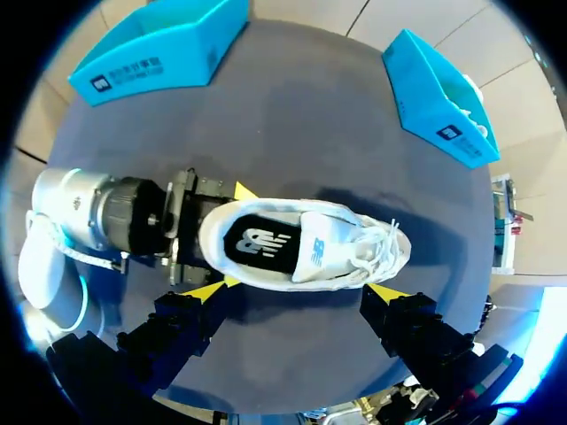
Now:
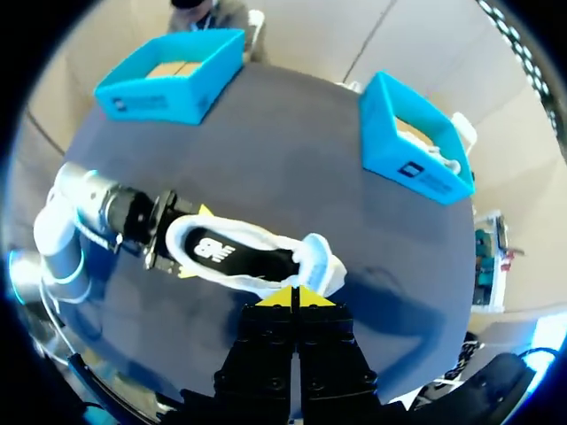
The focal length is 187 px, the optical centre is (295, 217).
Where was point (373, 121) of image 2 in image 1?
[407, 80]
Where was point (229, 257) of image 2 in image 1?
[285, 248]
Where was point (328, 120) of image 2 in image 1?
[358, 77]
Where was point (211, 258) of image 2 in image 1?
[260, 253]
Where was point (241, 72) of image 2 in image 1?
[247, 28]
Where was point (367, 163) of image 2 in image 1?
[405, 124]
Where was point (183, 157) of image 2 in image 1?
[193, 126]
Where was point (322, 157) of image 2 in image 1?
[363, 115]
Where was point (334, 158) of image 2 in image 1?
[374, 118]
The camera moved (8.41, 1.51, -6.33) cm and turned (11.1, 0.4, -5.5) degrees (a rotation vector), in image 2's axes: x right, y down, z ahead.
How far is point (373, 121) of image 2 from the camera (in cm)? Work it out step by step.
Match in image 1: (407, 80)
Lens distortion: too large to triangulate
Depth ≈ 40.1 cm
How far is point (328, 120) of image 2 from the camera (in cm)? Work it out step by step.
Match in image 1: (358, 77)
Lens distortion: too large to triangulate
Depth ≈ 44.6 cm
